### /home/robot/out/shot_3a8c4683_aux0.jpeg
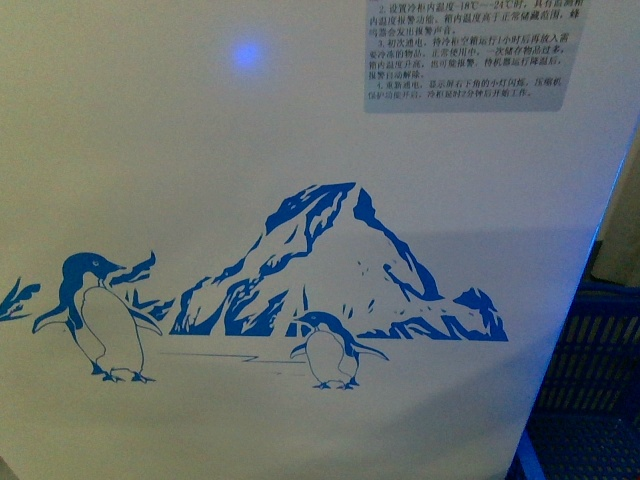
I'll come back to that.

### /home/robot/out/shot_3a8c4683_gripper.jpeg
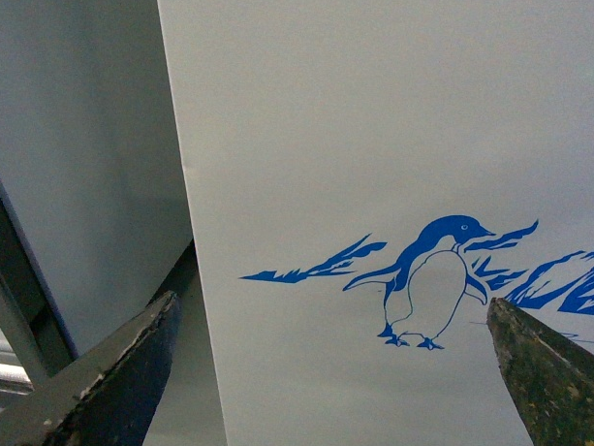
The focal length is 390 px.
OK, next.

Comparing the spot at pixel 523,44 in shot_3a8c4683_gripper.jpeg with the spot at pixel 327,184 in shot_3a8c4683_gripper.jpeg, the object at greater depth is the spot at pixel 327,184 in shot_3a8c4683_gripper.jpeg.
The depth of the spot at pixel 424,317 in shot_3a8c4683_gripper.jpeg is 12.0 in.
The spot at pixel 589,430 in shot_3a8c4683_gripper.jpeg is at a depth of 2.7 in.
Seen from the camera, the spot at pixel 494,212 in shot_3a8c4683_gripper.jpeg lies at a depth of 9.7 in.
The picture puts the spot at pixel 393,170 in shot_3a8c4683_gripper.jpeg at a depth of 9.5 in.
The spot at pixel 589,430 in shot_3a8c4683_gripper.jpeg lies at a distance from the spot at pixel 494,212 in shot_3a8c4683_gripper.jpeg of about 7.8 in.
